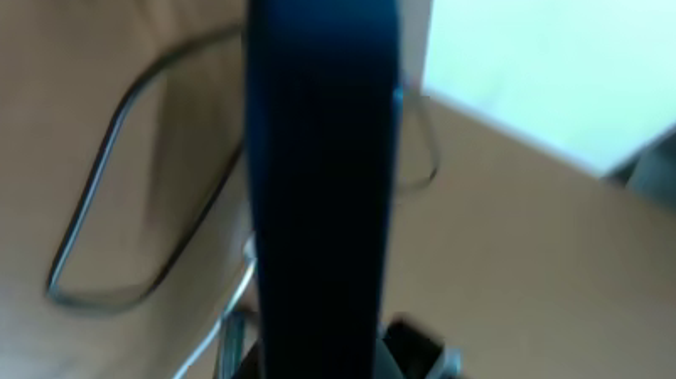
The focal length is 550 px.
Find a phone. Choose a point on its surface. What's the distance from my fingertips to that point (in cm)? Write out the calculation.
Where the fingertips would meet: at (320, 351), depth ≈ 9.5 cm
Phone: at (322, 174), depth ≈ 4.8 cm
Ahead = object depth - fingertip depth = 4.8 - 9.5 = -4.7 cm
Right of the fingertips ≈ 0.1 cm
Down from the fingertips ≈ -3.2 cm
Total distance = √(ahead² + right² + down²) = √((-4.7)² + 0.1² + (-3.2)²) = 5.7 cm
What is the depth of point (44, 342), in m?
0.317
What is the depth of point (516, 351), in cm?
90.3
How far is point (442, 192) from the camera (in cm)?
98.1
